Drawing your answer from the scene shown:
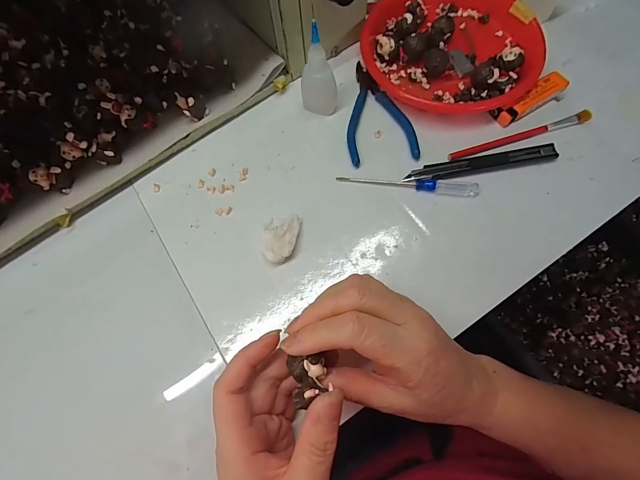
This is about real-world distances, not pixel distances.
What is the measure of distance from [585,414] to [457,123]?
266mm

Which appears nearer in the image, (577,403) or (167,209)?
(577,403)

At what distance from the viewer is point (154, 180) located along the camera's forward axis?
332 mm

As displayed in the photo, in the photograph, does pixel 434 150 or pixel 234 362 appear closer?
pixel 234 362

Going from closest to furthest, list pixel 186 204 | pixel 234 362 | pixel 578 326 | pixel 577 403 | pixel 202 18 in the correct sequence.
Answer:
pixel 234 362
pixel 577 403
pixel 186 204
pixel 202 18
pixel 578 326

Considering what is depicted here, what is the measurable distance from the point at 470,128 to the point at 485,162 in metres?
0.050

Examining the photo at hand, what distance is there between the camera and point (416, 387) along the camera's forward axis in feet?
0.642

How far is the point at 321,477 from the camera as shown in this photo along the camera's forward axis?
0.597 feet

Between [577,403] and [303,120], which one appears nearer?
[577,403]

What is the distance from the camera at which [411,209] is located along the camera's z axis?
30.4 cm

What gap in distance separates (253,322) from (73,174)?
21.7 centimetres

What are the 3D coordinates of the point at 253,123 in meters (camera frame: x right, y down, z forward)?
(-0.069, -0.119, 0.348)

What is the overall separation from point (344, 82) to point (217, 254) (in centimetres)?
22.4

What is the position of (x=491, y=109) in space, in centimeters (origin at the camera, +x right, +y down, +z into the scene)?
(16.6, -12.6, 32.8)

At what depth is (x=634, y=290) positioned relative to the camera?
2.353ft

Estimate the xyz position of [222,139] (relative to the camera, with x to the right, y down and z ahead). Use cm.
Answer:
(-9.9, -10.2, 34.3)

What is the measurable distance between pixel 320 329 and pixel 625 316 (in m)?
0.786

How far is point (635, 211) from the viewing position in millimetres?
768

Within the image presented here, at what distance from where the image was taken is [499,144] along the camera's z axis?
0.320 metres

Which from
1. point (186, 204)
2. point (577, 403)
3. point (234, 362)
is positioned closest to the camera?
point (234, 362)

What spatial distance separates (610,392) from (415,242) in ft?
2.156

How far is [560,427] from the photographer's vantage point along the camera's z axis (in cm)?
23.2

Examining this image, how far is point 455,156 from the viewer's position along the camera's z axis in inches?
12.50
